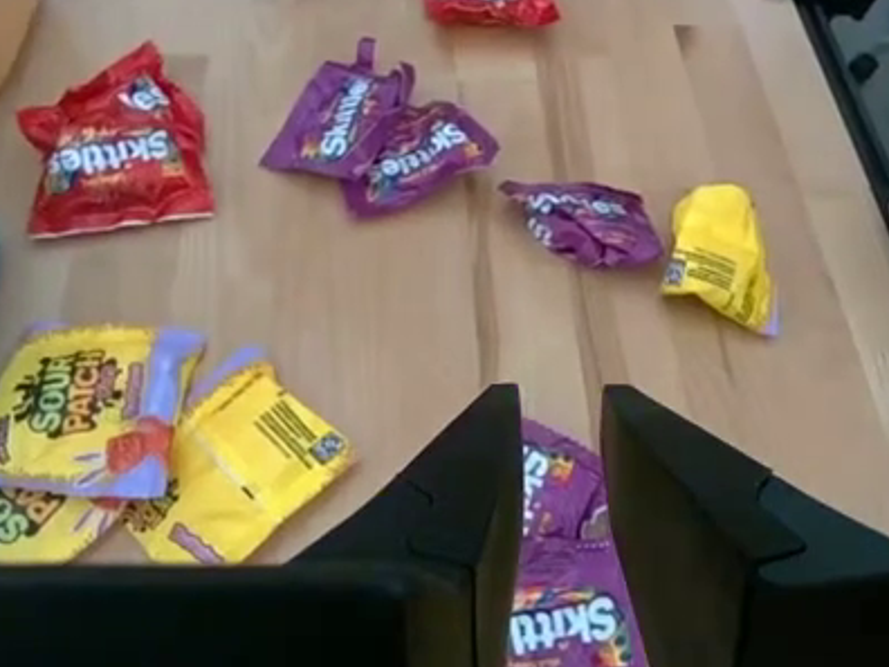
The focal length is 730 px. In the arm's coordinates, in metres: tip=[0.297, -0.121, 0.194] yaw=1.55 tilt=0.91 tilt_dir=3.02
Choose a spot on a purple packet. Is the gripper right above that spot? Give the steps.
Purple packet: pixel (555, 569)
Spot straight below the gripper: (471, 619)
Offset right in the picture ≈ 0.031 m
Offset up in the picture ≈ 0.016 m
Picture right, in the arm's axes = (cos(yaw), sin(yaw)) = (cos(1.55), sin(1.55)) = (0.021, 1.000)
Picture up, in the arm's axes = (-sin(yaw), cos(yaw)) = (-1.000, 0.021)
Move = offset right · picture right + offset up · picture up = 0.031 · (0.021, 1.000) + 0.016 · (-1.000, 0.021) = (-0.015, 0.031) m
New position = tip + move = (0.297, -0.121) + (-0.015, 0.031) = (0.282, -0.090) m
Distance to move = √((-0.015)² + 0.031²) = 0.034 m
Lined up (within 0.02 m)? 0.034 ≥ 0.02, so no
